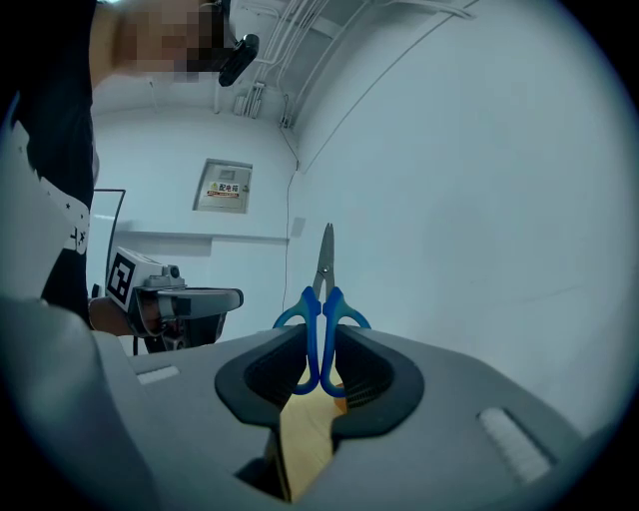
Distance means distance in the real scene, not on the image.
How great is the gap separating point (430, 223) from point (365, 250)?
318 mm

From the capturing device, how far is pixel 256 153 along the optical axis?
1.346 m

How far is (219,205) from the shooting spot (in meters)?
1.127

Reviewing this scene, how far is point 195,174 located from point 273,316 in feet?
4.808

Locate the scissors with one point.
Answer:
(322,298)

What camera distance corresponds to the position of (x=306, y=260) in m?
1.245

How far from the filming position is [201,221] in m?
1.021

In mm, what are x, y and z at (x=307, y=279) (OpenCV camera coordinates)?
(-109, 216, 1216)

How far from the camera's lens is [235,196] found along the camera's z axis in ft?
3.968

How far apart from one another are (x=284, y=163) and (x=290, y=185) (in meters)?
0.303

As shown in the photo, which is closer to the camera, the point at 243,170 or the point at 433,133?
the point at 433,133

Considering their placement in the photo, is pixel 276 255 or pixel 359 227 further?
pixel 276 255

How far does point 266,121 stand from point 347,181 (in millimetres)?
1650

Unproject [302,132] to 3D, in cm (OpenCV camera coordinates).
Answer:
(-21.7, -144.4, 149.8)

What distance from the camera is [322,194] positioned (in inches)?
41.69

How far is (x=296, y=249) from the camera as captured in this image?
1.388 metres

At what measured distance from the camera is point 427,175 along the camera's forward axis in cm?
42.9

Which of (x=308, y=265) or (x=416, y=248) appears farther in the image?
(x=308, y=265)
